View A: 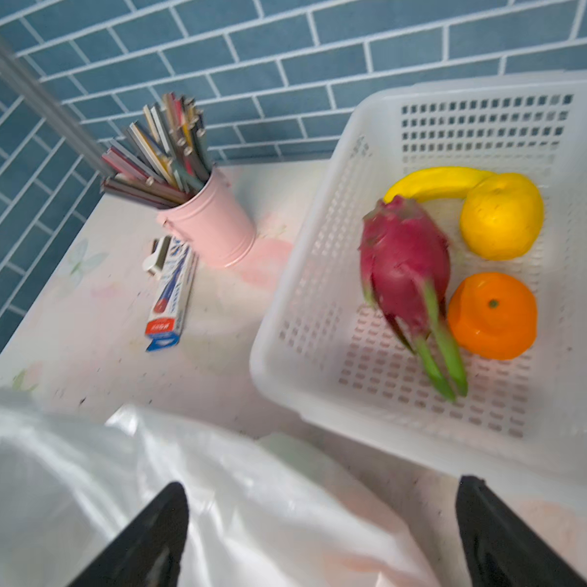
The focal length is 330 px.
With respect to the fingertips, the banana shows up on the right side of the frame.
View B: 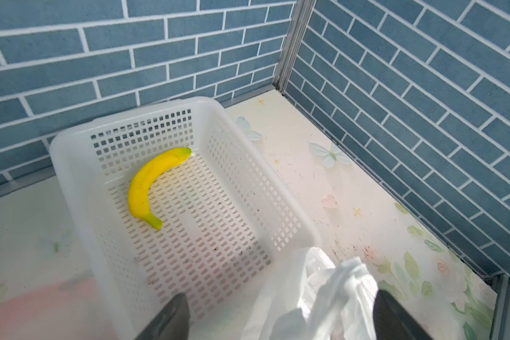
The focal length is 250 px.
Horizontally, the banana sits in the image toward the left.
